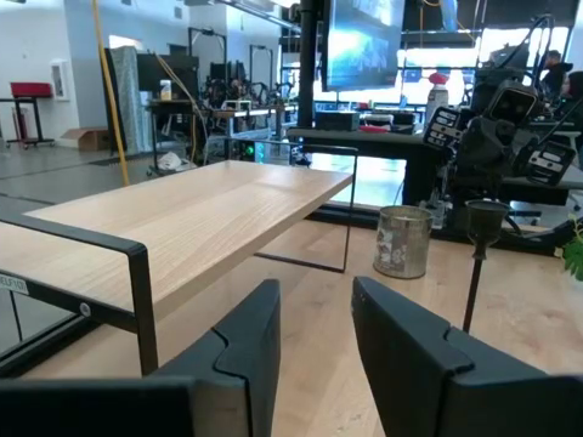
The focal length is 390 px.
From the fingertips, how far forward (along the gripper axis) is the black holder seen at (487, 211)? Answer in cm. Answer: 18.8 centimetres
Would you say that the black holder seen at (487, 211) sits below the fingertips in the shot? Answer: No
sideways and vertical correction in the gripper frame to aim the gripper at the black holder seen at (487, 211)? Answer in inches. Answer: Right by 5.9 inches; down by 1.5 inches
